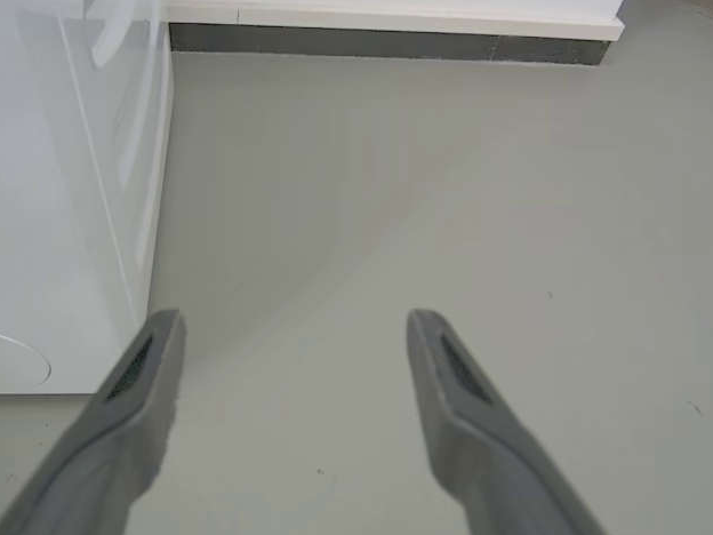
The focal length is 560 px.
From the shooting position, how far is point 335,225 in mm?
665

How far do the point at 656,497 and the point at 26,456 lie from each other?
0.54 meters

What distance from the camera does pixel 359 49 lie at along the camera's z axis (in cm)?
88.7

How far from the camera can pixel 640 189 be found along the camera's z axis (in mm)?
784

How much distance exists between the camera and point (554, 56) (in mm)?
946

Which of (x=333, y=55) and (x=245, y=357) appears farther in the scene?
(x=333, y=55)

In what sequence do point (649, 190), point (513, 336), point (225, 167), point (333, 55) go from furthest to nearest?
point (333, 55) → point (649, 190) → point (225, 167) → point (513, 336)

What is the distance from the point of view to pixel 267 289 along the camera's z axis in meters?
0.59

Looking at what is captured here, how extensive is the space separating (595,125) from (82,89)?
2.437 feet

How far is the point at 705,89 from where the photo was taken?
96.8 centimetres

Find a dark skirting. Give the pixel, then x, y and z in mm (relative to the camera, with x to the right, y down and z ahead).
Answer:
(393, 45), at (53, -339, 888)

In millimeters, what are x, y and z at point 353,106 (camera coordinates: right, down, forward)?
(-7, -228, 816)

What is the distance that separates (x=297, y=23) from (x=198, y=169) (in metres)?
0.29

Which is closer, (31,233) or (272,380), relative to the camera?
(31,233)

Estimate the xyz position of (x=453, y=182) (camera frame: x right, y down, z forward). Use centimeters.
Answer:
(11.9, -10.8, 73.9)

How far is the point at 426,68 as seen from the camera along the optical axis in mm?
900

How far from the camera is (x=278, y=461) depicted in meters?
0.48

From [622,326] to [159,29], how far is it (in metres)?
0.62
